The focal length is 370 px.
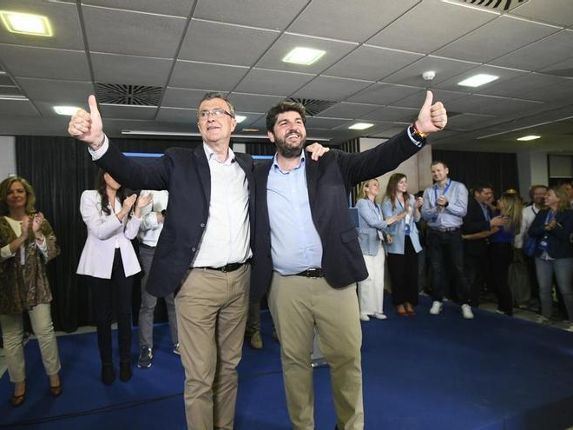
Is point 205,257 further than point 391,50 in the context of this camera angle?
No

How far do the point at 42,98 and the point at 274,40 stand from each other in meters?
2.57

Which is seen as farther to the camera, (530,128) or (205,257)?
(530,128)

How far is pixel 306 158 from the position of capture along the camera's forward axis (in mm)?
1827

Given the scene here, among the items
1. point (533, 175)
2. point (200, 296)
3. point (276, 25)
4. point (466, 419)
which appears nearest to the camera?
point (200, 296)

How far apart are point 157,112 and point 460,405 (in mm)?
4112

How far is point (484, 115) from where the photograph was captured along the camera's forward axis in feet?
18.4

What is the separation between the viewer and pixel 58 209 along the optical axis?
4933mm

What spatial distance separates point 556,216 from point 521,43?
1.95 metres

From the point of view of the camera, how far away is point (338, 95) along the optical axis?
4.26 m

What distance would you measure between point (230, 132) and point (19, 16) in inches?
68.2

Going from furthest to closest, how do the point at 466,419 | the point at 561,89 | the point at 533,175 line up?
the point at 533,175 → the point at 561,89 → the point at 466,419

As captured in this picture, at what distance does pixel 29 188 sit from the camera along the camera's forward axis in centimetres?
236

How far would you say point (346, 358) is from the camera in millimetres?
1719

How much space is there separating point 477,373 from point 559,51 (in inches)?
110

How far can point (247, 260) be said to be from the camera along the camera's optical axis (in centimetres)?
177

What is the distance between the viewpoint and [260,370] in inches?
110

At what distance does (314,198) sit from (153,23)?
1.75 meters

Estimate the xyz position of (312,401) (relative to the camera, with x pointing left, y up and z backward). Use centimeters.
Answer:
(-12, -90, -179)

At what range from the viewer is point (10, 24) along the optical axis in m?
2.28

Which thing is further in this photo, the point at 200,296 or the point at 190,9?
the point at 190,9

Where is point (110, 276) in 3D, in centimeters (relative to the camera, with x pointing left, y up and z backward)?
(124, -44, -250)

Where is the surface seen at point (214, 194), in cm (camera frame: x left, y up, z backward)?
(33, 9, -165)
